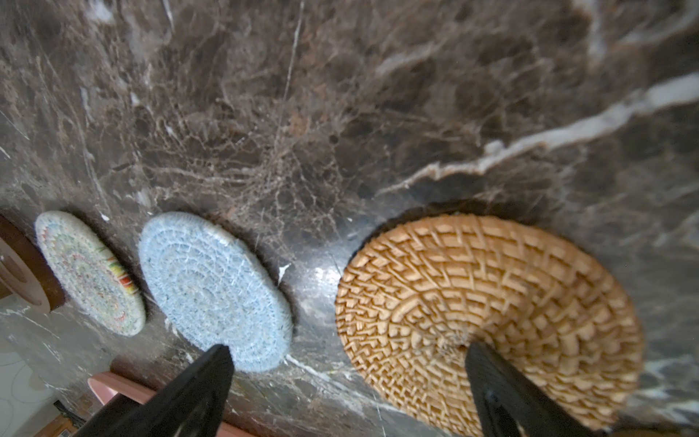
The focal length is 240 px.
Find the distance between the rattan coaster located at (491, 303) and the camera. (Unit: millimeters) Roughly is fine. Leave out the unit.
84
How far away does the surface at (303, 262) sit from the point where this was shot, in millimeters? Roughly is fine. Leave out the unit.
115
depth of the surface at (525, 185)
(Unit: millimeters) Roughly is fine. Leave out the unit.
72
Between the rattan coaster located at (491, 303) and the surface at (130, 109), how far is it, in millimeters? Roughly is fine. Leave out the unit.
173
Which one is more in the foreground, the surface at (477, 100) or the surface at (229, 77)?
surface at (477, 100)
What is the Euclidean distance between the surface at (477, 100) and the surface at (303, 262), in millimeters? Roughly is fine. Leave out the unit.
89
